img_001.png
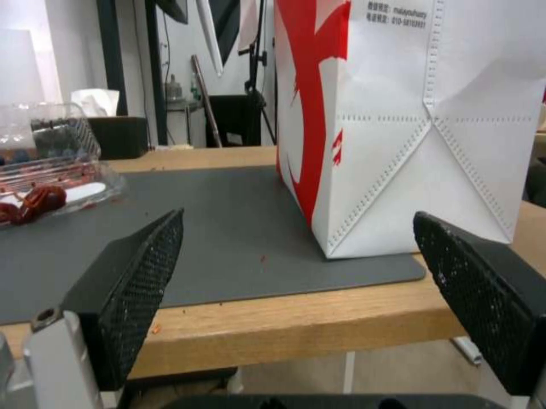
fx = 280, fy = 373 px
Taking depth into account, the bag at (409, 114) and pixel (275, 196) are 229 mm apart.
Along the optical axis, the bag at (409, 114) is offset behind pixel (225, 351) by 49 mm.
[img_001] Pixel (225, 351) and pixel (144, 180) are 424 mm apart.
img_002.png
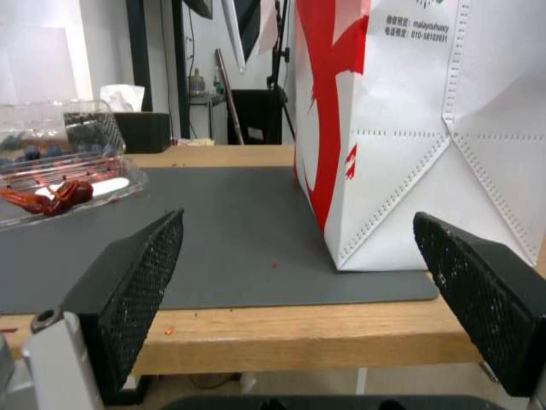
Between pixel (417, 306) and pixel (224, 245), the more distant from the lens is pixel (224, 245).
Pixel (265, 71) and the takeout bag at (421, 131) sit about 2713 mm from each other.
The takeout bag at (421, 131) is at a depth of 220 mm.
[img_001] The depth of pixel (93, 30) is 881 mm.
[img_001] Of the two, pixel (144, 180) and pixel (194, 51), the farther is pixel (194, 51).
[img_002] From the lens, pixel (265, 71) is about 2750 mm away.
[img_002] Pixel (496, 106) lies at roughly 216 mm from the camera.
